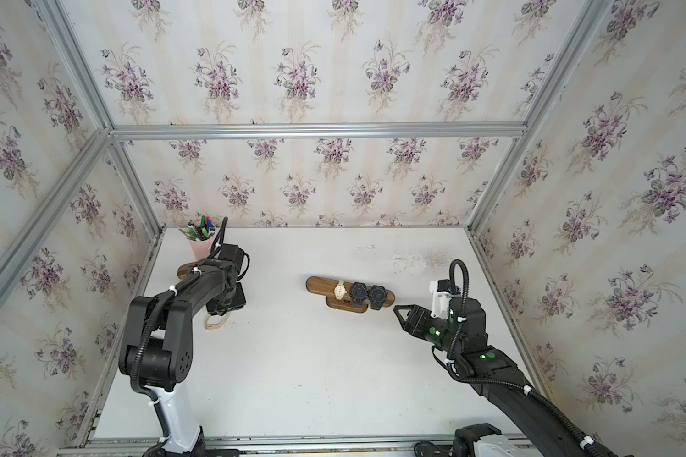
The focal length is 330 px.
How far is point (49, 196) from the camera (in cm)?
73.9
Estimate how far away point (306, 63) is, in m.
0.859
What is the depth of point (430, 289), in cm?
76.9
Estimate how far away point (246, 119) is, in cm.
96.2
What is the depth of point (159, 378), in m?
0.497
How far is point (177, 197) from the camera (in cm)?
114.7
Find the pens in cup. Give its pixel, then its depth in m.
(202, 232), 1.034 m
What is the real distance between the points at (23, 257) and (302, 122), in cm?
73.8
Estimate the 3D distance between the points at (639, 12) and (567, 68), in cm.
15.4
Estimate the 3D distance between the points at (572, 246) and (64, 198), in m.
1.213
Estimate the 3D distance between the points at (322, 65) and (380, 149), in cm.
30.1
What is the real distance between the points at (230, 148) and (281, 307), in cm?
50.9
